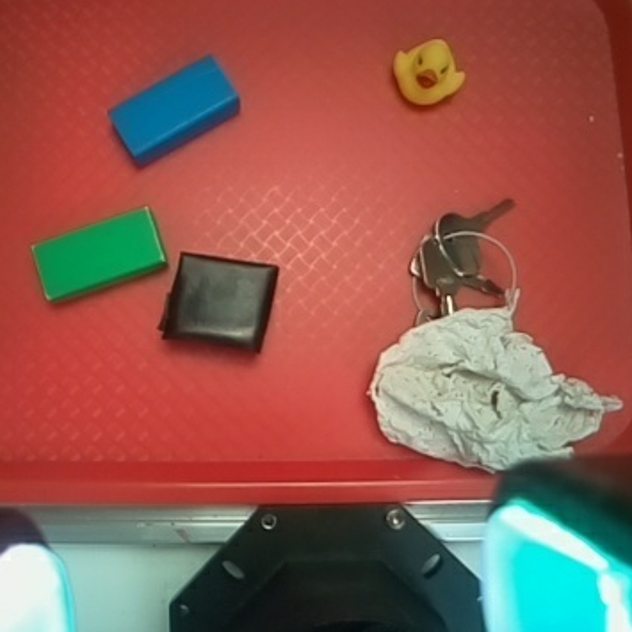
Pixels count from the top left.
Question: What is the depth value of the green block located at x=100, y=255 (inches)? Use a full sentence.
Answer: Relative to the camera, the green block located at x=100, y=255 sits at a depth of 11.1 in.

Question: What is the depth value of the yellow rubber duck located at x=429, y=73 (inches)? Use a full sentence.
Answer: Relative to the camera, the yellow rubber duck located at x=429, y=73 sits at a depth of 11.1 in.

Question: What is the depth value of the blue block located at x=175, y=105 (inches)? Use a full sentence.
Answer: Relative to the camera, the blue block located at x=175, y=105 sits at a depth of 11.4 in.

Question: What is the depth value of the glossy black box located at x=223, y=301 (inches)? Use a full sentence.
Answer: Relative to the camera, the glossy black box located at x=223, y=301 sits at a depth of 10.7 in.

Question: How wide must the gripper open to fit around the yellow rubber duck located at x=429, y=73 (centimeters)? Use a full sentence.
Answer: A gripper closing on the yellow rubber duck located at x=429, y=73 needs an opening of about 3.0 cm.

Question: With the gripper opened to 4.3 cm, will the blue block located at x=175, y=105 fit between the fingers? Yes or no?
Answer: Yes

